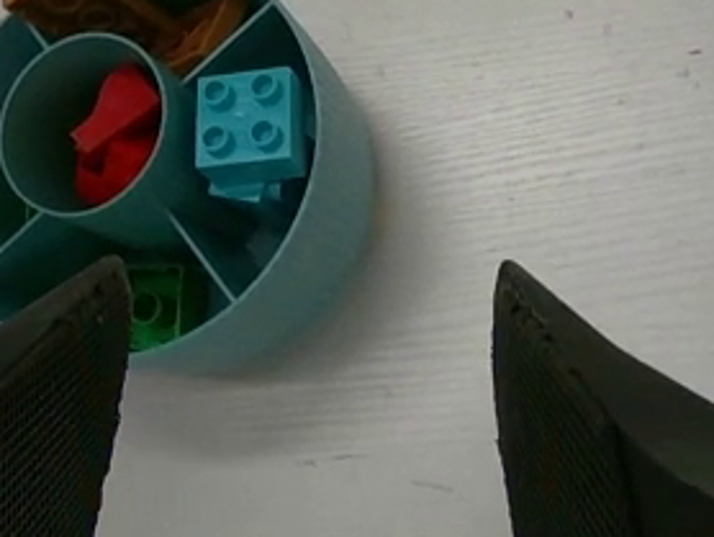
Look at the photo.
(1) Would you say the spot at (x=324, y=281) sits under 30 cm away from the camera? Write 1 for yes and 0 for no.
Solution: 0
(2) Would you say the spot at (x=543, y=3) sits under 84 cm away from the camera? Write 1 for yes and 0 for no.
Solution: 1
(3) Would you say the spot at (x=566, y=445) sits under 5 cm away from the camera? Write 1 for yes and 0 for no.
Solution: 0
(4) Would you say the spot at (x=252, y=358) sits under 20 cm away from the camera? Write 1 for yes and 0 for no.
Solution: 0
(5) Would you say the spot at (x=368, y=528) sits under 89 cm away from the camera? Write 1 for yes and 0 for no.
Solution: 1
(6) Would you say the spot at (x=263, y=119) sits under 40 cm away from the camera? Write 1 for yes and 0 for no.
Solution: 1
